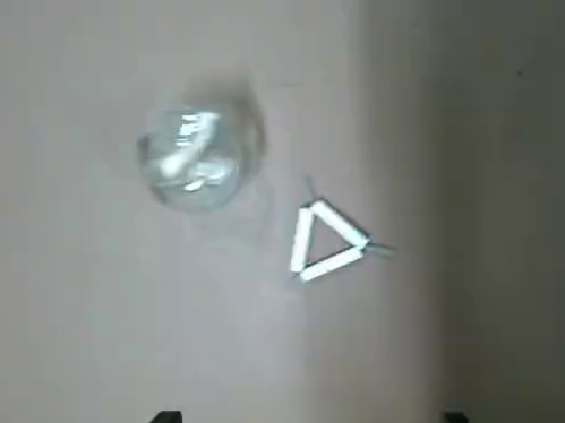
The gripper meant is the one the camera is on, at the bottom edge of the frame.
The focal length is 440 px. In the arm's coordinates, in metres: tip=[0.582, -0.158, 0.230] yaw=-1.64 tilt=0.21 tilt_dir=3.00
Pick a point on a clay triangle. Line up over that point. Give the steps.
Clay triangle: pixel (324, 242)
Where the gripper would land: (336, 245)
Error right in the image ≈ -0.010 m
Error up in the image ≈ 0.002 m
Image right, in the arm's axes = (cos(yaw), sin(yaw)) = (cos(-1.64), sin(-1.64)) = (-0.069, -0.998)
Image up, in the arm's axes = (-sin(yaw), cos(yaw)) = (0.998, -0.069)
Move = error right × image right + error up × image up = -0.010 × (-0.069, -0.998) + 0.002 × (0.998, -0.069) = (0.003, 0.010) m
Target = tip + move = (0.582, -0.158) + (0.003, 0.010) = (0.585, -0.148) m
Distance to move = √(0.003² + 0.010²) = 0.010 m
Lined up before the move (within 0.02 m)? 0.010 < 0.02, so yes
